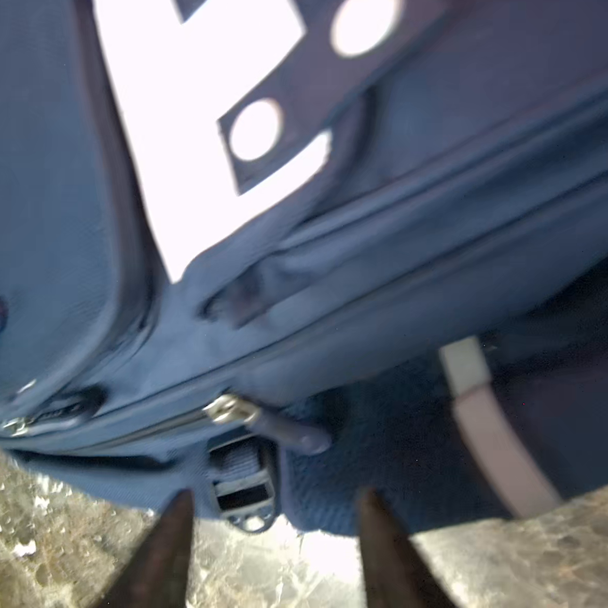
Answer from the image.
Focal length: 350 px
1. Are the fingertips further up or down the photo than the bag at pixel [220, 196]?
Down.
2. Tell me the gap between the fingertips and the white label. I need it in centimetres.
About 13.3 cm.
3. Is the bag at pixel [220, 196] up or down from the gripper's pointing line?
Up.
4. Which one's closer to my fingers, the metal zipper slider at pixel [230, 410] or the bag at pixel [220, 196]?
The metal zipper slider.
